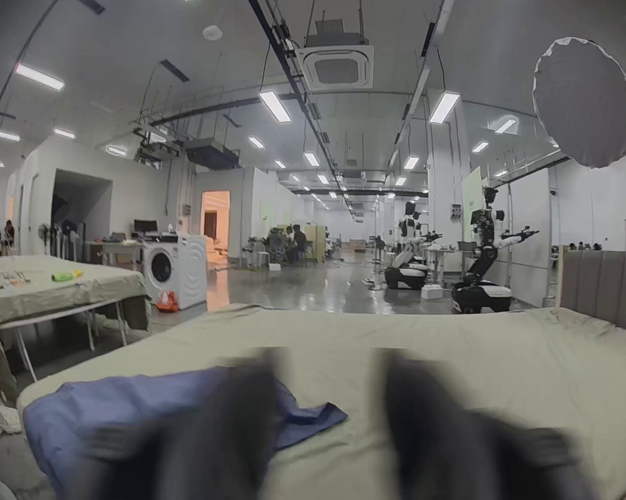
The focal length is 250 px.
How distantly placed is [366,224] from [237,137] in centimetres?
590.0

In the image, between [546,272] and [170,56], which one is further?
[170,56]

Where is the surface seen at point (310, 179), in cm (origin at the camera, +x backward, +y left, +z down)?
(-898.1, 10.9, -264.3)

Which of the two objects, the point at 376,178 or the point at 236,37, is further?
the point at 376,178

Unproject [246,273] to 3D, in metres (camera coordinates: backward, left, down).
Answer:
(-5.858, 1.633, 0.580)

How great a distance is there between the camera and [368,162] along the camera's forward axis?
8986mm

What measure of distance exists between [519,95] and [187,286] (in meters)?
9.034

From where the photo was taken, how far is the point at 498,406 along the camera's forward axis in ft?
1.171

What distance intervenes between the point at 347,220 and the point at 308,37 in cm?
619.2

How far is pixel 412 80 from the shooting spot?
206.93 inches

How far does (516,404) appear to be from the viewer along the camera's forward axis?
1.120ft

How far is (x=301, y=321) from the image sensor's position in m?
1.065

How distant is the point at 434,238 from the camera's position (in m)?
4.133

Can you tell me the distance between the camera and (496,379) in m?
0.464

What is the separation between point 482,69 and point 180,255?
24.323 feet

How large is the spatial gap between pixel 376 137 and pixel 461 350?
31.021 feet

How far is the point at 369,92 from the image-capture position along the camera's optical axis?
6.210m

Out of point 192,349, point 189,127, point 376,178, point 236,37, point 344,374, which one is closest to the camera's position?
point 344,374

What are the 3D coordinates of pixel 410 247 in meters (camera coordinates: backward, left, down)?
(-4.132, -1.726, -0.043)

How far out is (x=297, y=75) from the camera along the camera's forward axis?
3712 mm

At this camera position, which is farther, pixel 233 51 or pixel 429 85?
pixel 429 85

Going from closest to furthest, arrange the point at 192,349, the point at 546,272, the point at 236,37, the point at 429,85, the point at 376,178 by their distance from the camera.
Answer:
the point at 192,349, the point at 546,272, the point at 236,37, the point at 429,85, the point at 376,178

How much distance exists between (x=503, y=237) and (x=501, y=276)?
1.330m
